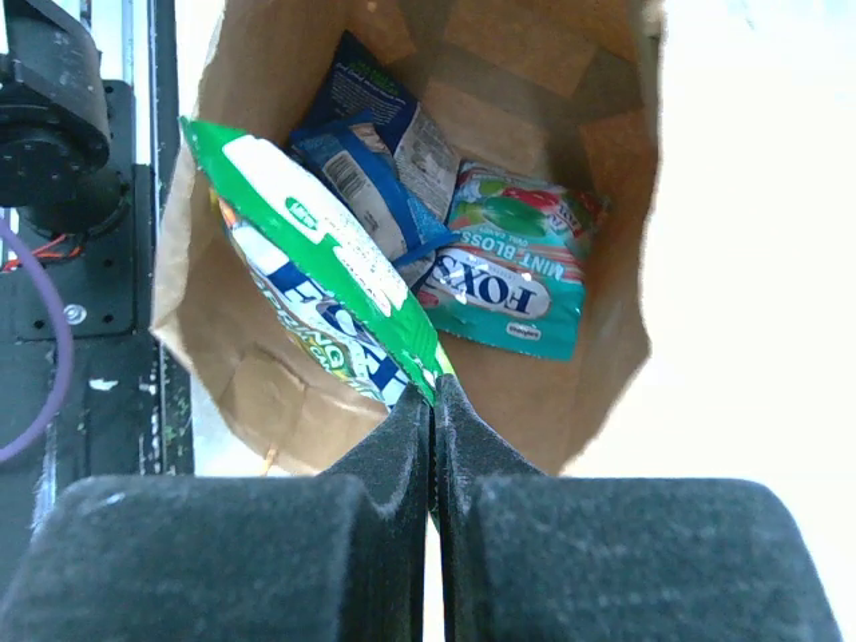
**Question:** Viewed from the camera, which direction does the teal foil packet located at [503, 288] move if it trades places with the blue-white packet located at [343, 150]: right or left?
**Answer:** left

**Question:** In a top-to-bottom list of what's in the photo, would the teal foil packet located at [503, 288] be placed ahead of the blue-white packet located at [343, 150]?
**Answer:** no

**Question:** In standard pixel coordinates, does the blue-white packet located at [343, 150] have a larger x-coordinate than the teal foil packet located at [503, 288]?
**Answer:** no

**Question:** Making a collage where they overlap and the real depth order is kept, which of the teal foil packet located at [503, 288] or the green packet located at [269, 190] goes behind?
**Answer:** the teal foil packet

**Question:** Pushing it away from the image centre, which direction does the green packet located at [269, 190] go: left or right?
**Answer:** left

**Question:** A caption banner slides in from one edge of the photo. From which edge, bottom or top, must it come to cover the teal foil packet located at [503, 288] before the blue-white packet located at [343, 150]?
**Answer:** bottom

